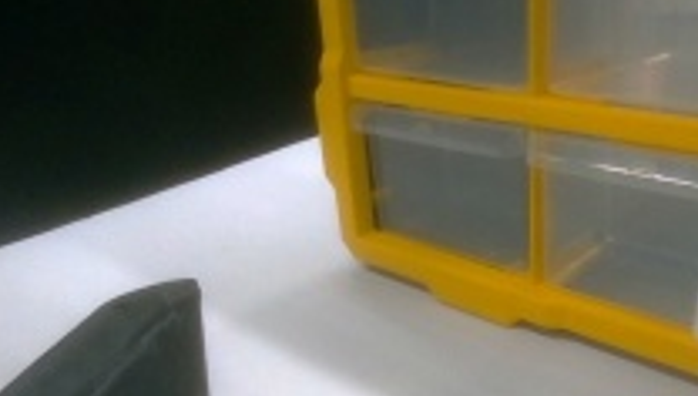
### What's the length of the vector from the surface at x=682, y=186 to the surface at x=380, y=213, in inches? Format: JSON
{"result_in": 7.9}

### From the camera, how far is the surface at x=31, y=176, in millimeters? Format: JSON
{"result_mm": 576}

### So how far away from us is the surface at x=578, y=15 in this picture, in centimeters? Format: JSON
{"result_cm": 30.8}

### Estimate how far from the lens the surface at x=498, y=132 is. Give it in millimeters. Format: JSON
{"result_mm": 343}

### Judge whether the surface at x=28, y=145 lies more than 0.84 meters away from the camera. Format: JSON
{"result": false}

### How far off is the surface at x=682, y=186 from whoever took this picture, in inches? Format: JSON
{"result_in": 10.8}

